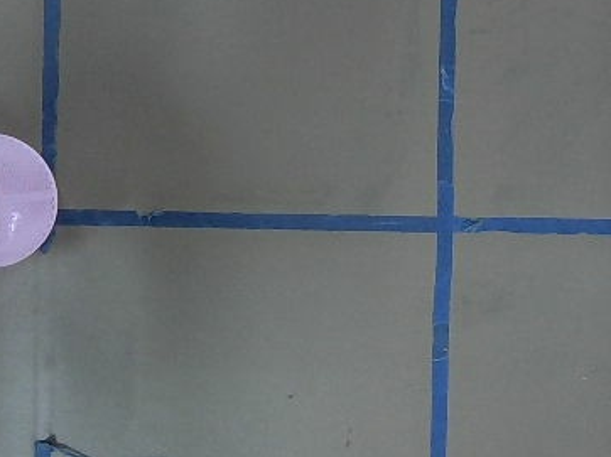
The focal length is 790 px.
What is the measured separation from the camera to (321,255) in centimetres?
48.9

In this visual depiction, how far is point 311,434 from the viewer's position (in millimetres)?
498

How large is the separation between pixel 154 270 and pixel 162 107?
0.101 meters

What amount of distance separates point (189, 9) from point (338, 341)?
225mm

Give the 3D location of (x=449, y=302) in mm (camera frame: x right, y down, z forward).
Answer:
(90, 46, 488)

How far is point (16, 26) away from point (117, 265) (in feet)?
0.522

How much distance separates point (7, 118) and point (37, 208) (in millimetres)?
74

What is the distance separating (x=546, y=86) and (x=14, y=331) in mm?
362

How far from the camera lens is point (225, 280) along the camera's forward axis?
0.492 m

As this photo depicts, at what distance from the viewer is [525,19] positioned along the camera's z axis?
1.554 ft

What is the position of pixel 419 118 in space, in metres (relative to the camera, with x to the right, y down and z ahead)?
(0.070, -0.068, 0.480)

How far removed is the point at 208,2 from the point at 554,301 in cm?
28.3

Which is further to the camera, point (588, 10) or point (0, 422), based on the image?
point (0, 422)

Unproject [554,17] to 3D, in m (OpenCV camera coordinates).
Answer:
(0.154, -0.130, 0.473)

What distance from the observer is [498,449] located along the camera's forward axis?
1.623ft

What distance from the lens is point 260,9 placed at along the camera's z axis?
0.478 meters

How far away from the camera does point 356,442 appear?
0.497 meters

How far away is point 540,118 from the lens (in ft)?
1.568

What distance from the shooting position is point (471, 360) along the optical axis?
19.32 inches
